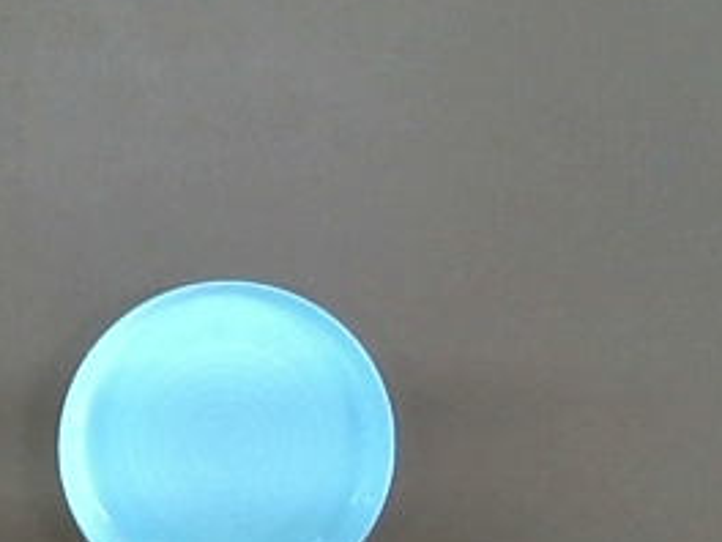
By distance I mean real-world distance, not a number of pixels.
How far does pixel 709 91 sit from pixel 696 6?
0.047 m

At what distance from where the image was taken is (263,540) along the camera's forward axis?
58.9 centimetres

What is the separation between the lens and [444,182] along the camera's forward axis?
1.970 feet

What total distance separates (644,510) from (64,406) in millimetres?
336

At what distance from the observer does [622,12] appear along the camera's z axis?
0.613 meters

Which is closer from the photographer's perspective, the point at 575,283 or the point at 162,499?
the point at 162,499

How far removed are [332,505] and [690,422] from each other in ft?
0.690

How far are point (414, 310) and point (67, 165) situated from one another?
20.8 centimetres

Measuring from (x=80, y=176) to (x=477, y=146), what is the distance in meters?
0.218

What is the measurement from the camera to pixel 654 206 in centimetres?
62.2

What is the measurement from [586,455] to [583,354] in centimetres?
5.8

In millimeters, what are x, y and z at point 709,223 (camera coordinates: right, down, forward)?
(191, -26, 628)

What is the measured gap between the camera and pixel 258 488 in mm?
586

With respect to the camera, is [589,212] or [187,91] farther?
[589,212]

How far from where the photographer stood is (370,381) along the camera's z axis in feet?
1.917

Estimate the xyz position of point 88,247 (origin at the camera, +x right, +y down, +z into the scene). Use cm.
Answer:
(-14.9, -1.3, 56.7)

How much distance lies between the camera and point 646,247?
0.623 meters

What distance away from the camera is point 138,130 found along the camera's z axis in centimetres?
56.8

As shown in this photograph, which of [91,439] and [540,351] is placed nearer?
[91,439]

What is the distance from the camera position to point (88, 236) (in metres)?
0.567

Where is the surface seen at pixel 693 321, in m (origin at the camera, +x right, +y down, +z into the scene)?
(0.184, 0.029, 0.630)
